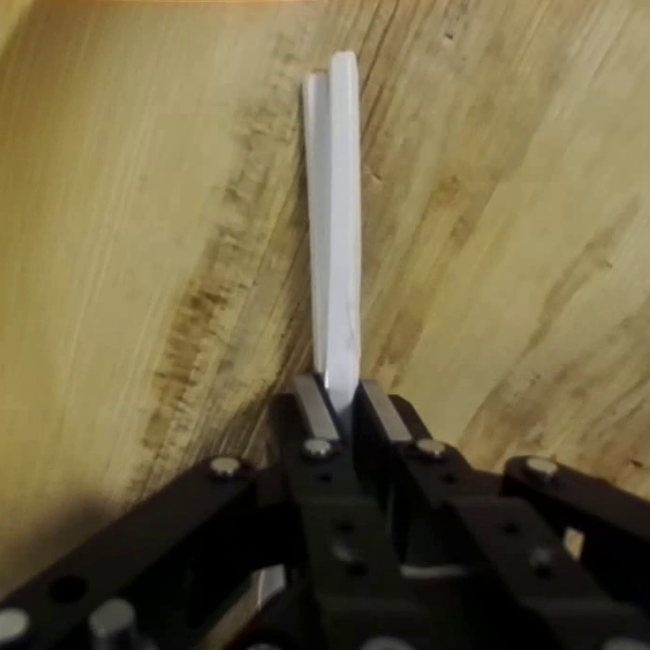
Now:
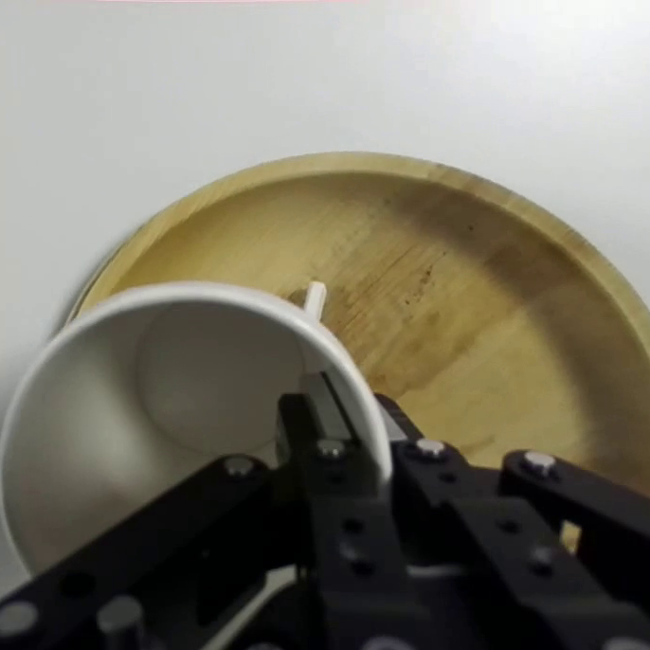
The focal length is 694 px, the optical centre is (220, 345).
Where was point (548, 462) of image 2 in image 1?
on the gripper
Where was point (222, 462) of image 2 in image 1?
on the gripper
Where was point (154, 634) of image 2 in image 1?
on the gripper
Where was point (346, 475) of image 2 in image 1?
on the gripper
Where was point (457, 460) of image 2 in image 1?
on the gripper
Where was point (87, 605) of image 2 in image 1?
on the gripper
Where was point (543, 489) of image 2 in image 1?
on the gripper
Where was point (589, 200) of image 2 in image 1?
out of view
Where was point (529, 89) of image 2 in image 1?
out of view
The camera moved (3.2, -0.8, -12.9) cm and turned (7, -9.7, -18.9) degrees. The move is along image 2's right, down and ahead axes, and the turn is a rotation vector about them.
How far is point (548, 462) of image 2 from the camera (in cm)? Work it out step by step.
Match in image 1: it moves with the camera, so can't triangulate
Depth by eye ~ 12.4 cm
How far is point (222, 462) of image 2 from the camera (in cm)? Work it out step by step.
Match in image 1: it moves with the camera, so can't triangulate
Depth by eye ~ 12.1 cm
